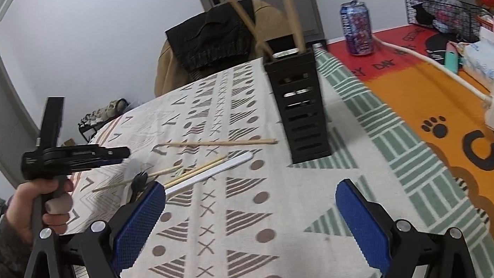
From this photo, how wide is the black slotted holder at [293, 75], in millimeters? about 43 mm
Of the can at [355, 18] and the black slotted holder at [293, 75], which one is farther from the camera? the can
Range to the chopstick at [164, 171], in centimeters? about 30.1 cm
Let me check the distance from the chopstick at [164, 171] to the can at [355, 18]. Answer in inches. about 17.5 in
